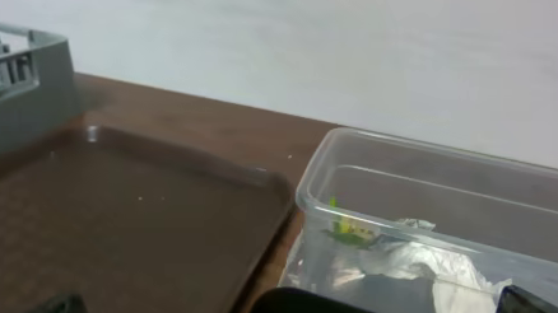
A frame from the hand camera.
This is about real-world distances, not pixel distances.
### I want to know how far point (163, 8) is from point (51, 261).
42.4cm

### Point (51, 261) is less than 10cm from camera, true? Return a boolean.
false

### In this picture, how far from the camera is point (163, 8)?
62.3cm

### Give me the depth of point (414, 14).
52.8cm

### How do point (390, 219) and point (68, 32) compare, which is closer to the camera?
point (390, 219)

